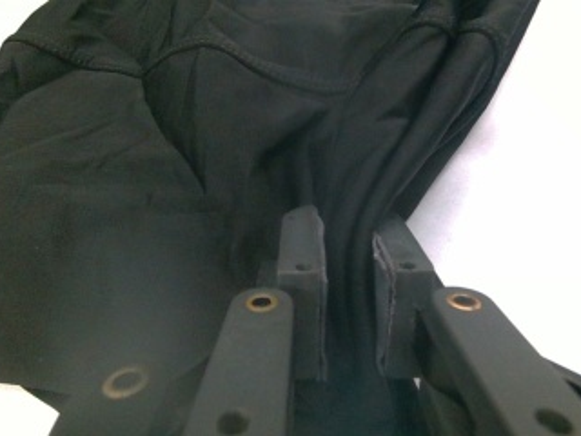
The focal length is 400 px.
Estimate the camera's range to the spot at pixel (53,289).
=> 5.7 inches.
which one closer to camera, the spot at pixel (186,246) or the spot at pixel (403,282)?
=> The spot at pixel (403,282).
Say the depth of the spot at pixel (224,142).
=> 6.0 inches.
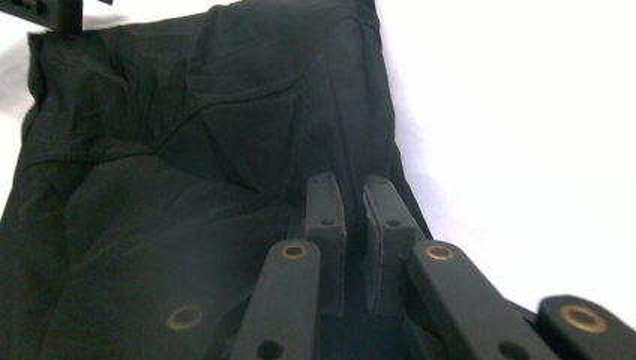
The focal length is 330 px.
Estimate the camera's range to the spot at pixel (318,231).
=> 3.1 inches.
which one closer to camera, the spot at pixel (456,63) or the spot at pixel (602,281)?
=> The spot at pixel (602,281).
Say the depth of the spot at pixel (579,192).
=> 5.1 inches.
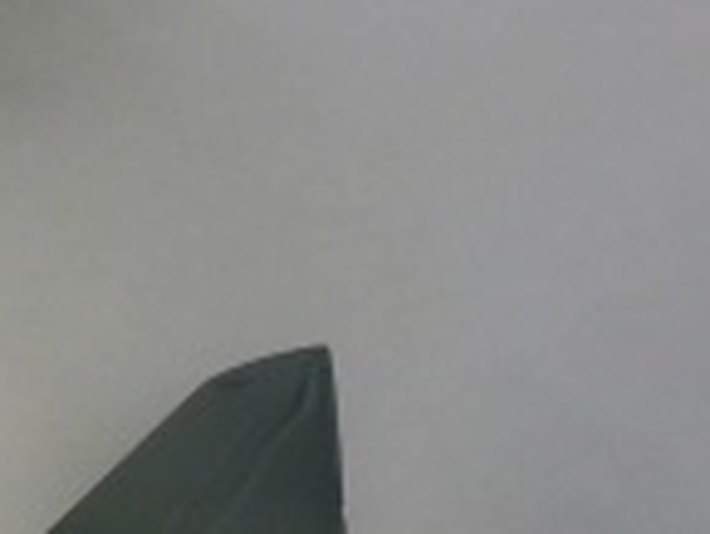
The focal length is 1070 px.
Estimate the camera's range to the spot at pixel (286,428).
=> 3.4 inches.
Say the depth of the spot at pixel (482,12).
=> 9.5 inches.
